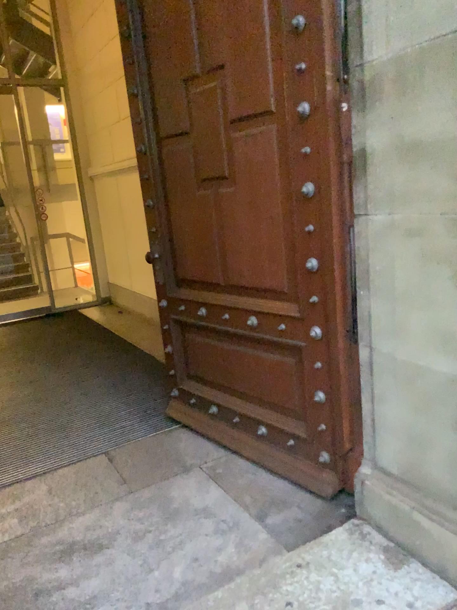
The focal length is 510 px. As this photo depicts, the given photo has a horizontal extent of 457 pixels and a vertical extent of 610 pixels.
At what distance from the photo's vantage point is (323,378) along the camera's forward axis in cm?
220

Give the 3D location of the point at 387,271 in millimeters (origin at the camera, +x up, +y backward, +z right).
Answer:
(95, -1798, 570)

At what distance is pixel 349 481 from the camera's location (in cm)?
223

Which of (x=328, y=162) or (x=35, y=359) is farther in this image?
(x=35, y=359)

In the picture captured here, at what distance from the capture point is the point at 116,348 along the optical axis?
4727 millimetres

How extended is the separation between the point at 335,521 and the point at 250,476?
0.53 m

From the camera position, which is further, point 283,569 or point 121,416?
point 121,416

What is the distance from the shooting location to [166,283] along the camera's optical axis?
304 centimetres

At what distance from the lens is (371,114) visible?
1735 millimetres

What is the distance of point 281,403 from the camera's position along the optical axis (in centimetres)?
248

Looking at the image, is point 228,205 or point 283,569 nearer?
point 283,569

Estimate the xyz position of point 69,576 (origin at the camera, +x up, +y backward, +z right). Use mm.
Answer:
(-1066, -1940, -607)

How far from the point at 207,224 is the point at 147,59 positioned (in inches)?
36.7

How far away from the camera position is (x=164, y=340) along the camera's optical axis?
10.5 ft

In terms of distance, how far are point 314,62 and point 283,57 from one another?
154 millimetres

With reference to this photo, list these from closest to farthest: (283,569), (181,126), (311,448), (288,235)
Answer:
1. (283,569)
2. (288,235)
3. (311,448)
4. (181,126)

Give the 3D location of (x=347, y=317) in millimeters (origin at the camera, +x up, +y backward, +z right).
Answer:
(-74, -2023, 480)

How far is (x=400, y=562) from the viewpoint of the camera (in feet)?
6.01

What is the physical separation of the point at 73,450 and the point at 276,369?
4.36 ft

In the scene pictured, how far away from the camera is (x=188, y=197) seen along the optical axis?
107 inches

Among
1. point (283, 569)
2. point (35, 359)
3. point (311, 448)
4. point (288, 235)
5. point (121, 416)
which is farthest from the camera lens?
point (35, 359)

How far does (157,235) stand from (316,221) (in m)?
1.25

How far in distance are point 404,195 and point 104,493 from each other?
6.30ft
